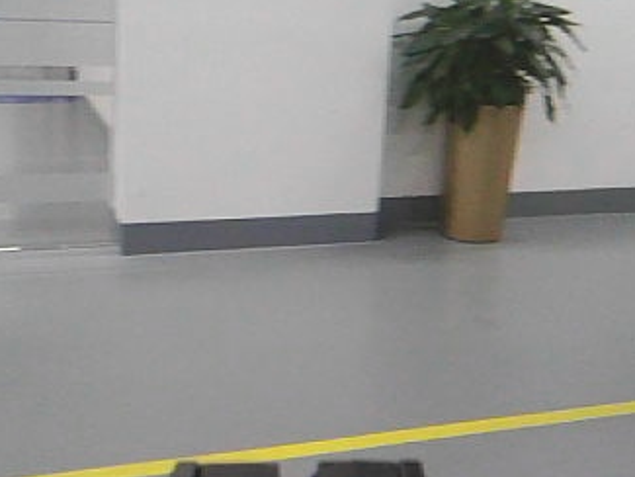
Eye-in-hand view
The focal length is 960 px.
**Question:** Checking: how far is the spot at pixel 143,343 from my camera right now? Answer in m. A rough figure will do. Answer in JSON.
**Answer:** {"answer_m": 2.6}

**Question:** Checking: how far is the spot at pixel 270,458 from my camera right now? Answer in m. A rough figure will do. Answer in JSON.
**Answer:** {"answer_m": 2.0}

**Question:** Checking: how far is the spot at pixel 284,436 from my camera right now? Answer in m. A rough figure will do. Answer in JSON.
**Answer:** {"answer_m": 2.1}

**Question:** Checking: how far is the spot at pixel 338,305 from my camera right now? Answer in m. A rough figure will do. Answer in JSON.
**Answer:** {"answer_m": 2.9}

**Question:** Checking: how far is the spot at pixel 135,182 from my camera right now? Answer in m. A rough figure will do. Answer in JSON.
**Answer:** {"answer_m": 3.3}

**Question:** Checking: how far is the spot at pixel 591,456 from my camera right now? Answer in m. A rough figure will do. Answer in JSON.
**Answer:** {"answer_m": 2.1}

